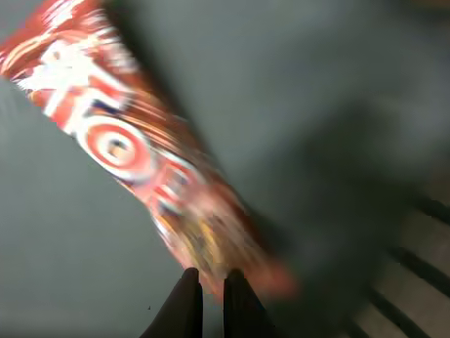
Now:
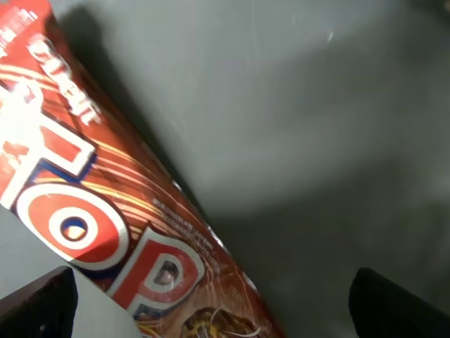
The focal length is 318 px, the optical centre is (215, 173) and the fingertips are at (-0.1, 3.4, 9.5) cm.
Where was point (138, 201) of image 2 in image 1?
[160, 131]
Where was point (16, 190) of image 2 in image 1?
[76, 120]
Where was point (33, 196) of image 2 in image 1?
[88, 125]
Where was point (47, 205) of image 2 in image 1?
[97, 131]
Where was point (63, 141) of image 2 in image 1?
[108, 86]
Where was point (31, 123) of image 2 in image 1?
[87, 73]
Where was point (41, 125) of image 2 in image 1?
[94, 74]
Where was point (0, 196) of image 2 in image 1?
[64, 124]
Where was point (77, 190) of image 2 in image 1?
[119, 121]
